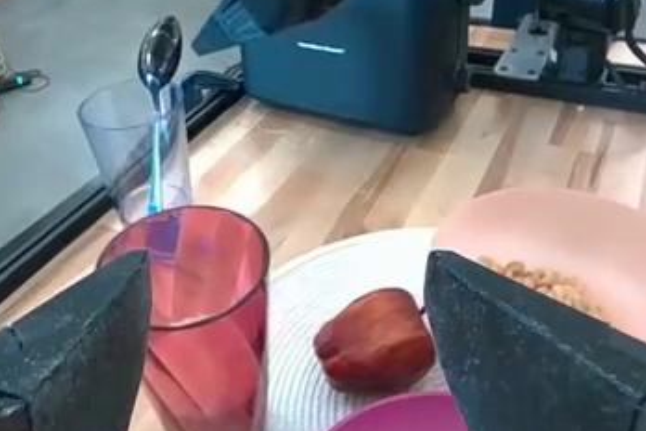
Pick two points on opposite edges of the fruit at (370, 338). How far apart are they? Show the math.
Physical size ≈ 6.1 cm
Edges: (354, 302), (395, 391)
Size in pixels = √((395 − 354)² + (391 − 302)²) = 98 px
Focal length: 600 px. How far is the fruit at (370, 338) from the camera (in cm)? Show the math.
Distance from the camera = focal length × physical size / size in pixels = 600 × 6.1 / 98 = 37.3 cm
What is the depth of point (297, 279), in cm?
49.9
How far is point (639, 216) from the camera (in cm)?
42.2
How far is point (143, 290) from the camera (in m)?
0.10
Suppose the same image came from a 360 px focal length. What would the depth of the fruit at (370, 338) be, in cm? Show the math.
Distance from the camera = focal length × physical size / size in pixels = 360 × 6.1 / 98 = 22.4 cm
